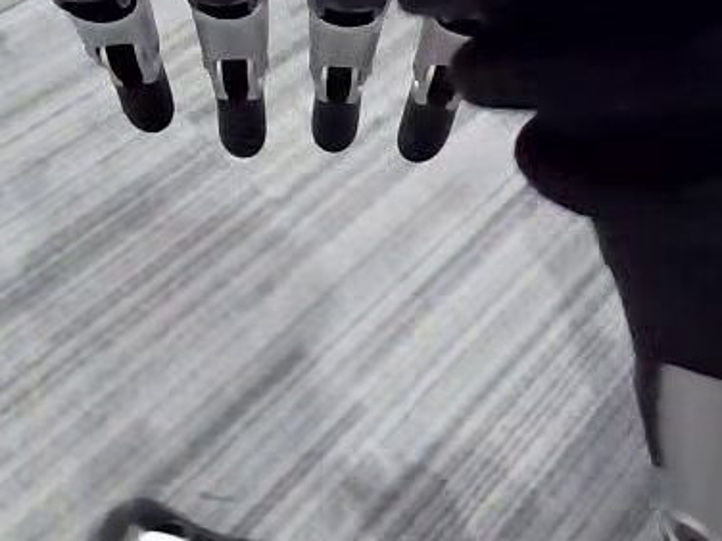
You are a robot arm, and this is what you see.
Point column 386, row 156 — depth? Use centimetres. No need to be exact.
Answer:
58 centimetres from the camera.
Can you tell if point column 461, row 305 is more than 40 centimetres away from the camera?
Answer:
yes
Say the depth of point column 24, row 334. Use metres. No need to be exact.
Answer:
0.43 metres, roughly.
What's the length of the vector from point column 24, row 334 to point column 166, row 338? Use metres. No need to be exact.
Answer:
Around 0.11 metres.
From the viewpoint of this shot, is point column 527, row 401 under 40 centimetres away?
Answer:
no
